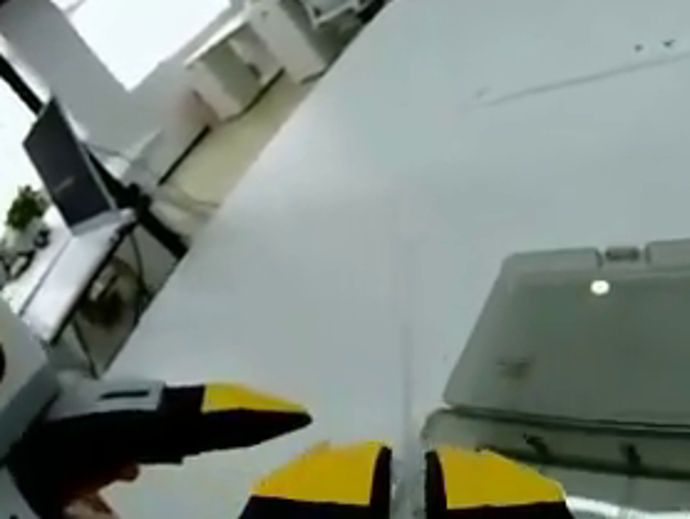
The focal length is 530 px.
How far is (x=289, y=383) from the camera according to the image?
0.453m

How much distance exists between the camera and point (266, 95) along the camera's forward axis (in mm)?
4709

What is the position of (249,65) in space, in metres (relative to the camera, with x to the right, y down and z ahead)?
(-0.962, -1.850, 4.802)

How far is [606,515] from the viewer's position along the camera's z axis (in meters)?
0.216

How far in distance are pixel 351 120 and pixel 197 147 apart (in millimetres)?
4659

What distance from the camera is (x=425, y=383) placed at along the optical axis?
0.356 meters

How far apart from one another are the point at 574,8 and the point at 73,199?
3.053ft

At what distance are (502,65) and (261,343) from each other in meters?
0.431

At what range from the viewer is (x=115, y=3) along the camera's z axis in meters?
4.588

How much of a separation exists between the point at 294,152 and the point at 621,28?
533 millimetres

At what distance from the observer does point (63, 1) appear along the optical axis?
14.009 feet

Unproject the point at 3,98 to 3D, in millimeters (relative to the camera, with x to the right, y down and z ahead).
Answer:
(-3154, -1354, 3888)

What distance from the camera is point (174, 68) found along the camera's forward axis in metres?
4.998

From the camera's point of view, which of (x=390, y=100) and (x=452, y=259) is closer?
(x=452, y=259)

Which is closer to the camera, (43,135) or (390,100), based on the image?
(390,100)

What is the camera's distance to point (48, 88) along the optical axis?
13.989ft

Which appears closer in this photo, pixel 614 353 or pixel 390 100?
pixel 614 353

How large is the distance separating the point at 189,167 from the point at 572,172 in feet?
15.336

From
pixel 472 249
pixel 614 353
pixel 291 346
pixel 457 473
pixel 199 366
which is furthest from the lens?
pixel 199 366

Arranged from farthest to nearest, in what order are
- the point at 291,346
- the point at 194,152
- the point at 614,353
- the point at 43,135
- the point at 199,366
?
the point at 194,152
the point at 43,135
the point at 199,366
the point at 291,346
the point at 614,353

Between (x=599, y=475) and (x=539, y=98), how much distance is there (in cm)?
39.3

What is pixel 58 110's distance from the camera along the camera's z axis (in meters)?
0.763

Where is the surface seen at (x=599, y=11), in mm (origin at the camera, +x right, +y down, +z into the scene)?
(308, -304, 538)
